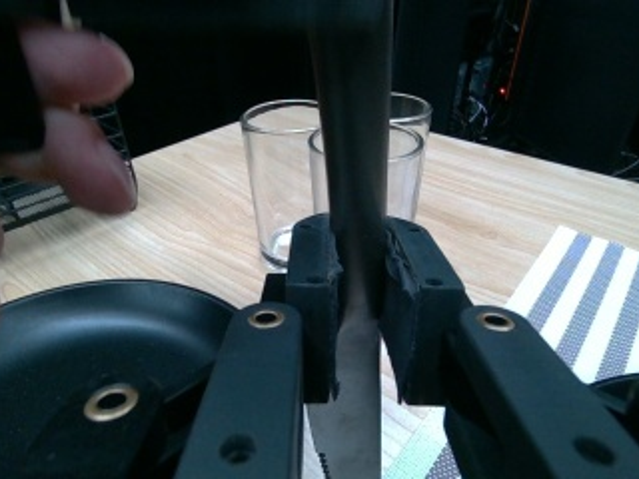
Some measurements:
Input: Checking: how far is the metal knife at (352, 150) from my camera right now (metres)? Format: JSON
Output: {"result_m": 0.074}
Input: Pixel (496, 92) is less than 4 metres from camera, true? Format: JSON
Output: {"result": true}
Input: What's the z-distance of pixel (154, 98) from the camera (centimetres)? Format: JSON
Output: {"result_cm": 124.2}
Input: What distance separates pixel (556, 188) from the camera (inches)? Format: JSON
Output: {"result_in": 16.3}
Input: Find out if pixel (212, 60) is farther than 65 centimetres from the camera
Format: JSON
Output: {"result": true}
